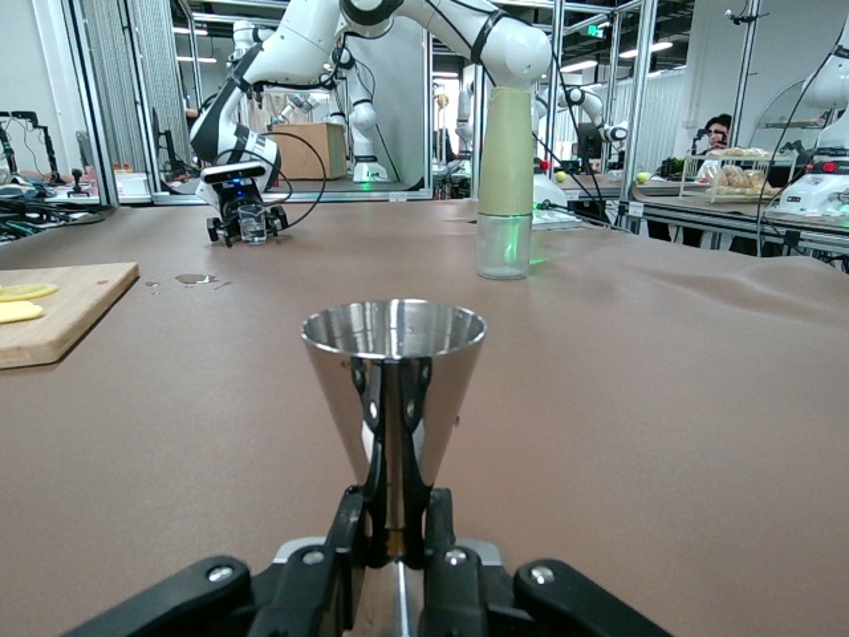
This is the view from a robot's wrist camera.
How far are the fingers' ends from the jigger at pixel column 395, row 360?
70 millimeters
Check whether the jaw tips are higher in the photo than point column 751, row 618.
yes
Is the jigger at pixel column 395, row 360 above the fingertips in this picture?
yes
